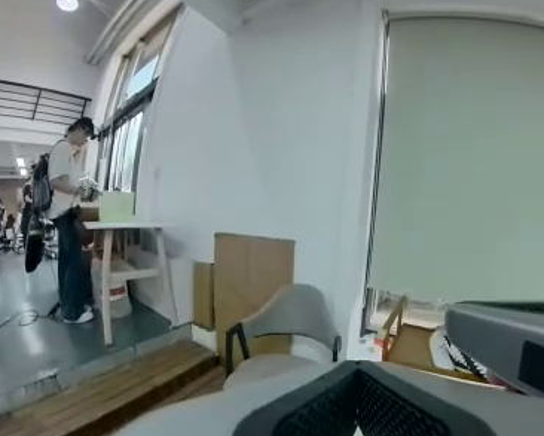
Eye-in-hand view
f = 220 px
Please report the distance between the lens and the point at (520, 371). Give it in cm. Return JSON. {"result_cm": 4.1}
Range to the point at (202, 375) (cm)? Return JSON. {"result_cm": 129.3}
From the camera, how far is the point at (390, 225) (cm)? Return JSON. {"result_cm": 107.2}
